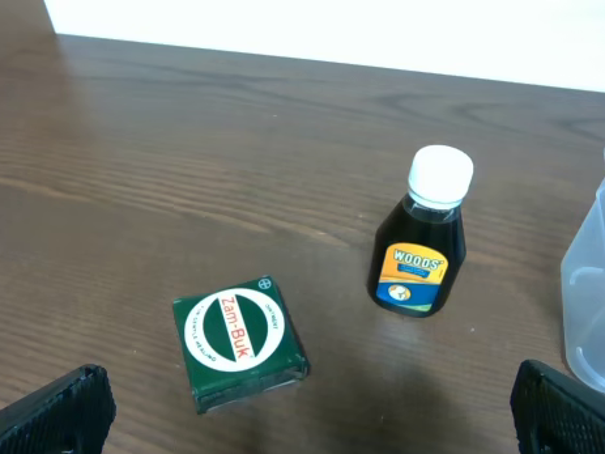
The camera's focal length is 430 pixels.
Query: Which side edge of the image, right or left, would the white cap at (443, 165) reach first if pushed sideways along the shortest route out?
Result: right
Query: For someone behind the camera facing the same way, is the dark bottle at (420, 237) on their left-hand side?
Result: no
